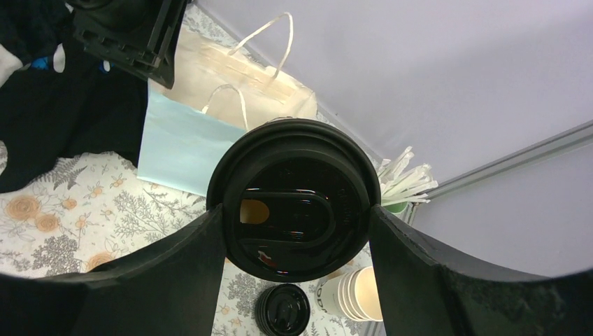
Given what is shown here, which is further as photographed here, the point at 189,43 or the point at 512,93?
the point at 512,93

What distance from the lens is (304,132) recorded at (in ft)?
0.469

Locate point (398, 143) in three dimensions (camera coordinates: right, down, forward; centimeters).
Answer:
(27.5, -7.8, 83.4)

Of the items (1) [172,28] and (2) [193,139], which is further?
(2) [193,139]

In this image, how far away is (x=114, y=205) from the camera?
0.526 m

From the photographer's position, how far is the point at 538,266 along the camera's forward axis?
0.511 meters

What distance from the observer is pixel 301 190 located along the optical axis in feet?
0.462

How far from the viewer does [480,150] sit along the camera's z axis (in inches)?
29.04

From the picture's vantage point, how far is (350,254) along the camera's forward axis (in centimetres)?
15.1

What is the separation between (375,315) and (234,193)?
1.492 feet

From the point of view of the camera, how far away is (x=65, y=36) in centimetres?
52.3

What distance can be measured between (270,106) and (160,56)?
21.9cm

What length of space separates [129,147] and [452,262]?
0.583 meters

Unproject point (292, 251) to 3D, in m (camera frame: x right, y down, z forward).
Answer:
(-0.003, 0.039, 0.148)

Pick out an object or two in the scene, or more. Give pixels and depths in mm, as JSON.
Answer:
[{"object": "takeout coffee", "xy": [294, 168], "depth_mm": 139}]

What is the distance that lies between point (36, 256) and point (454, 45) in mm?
817

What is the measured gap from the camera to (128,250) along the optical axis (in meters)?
0.509

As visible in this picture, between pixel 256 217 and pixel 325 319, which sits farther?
pixel 325 319
